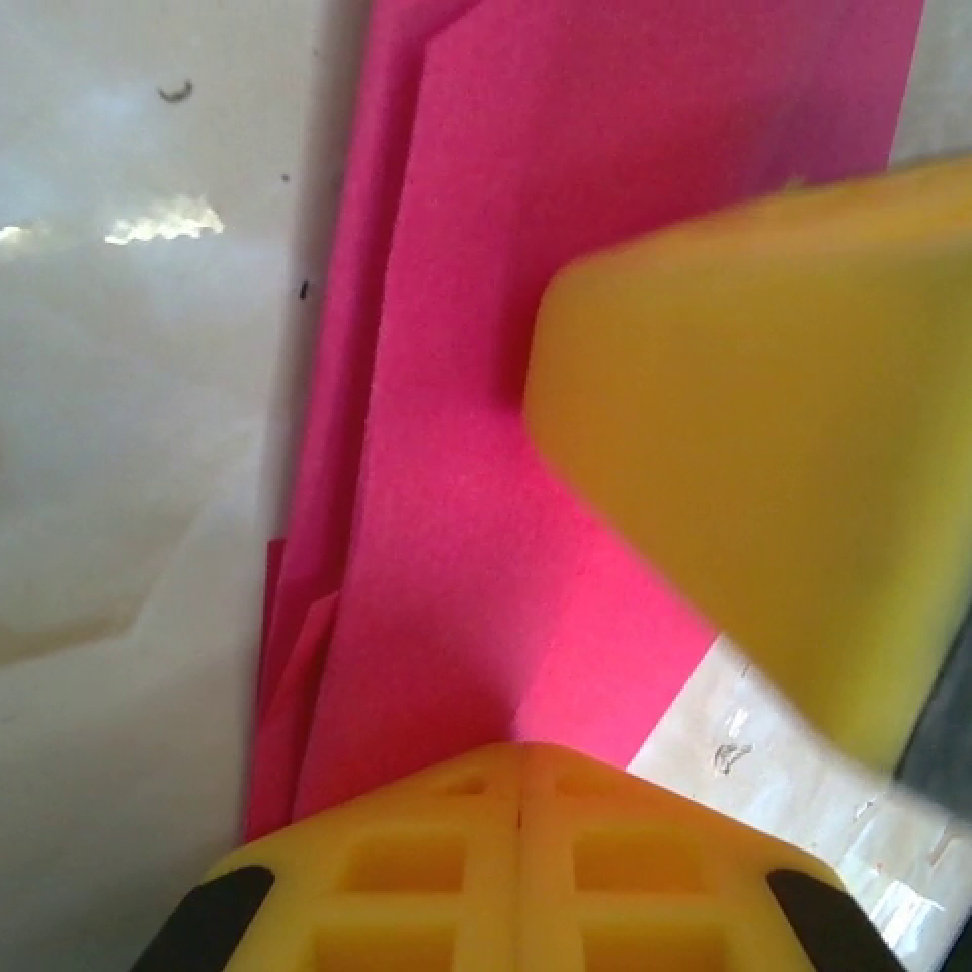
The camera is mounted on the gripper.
[request] In gripper terms, how much left/right and up/down until the tool tip points at the pink sheet at pixel (x=570, y=126)? No need to be exact.
[reply] Right 0 centimeters; up 7 centimeters.
